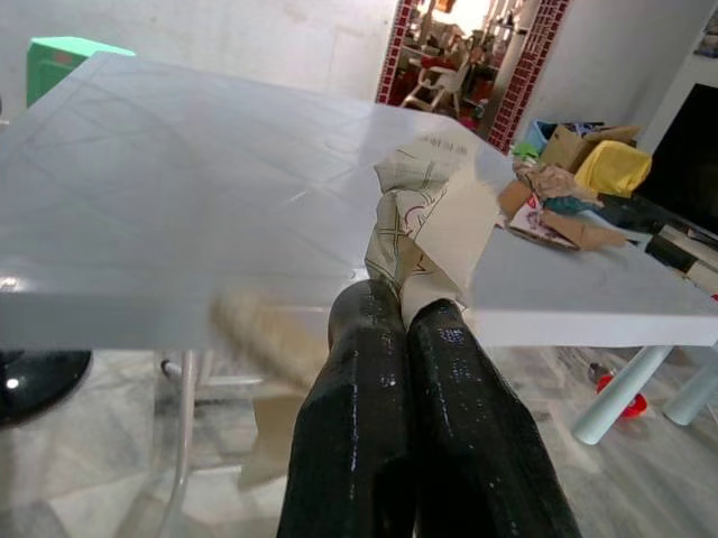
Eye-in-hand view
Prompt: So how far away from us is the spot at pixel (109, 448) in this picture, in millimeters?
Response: 972mm.

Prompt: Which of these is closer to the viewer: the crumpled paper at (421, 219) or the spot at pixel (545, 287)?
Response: The crumpled paper at (421, 219).

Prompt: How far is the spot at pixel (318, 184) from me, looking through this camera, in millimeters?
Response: 525mm.

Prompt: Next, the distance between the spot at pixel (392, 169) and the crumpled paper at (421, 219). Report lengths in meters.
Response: 0.015m.

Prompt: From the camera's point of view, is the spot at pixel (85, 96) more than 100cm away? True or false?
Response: False.

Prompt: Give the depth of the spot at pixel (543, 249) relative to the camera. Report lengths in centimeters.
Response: 51.9cm.

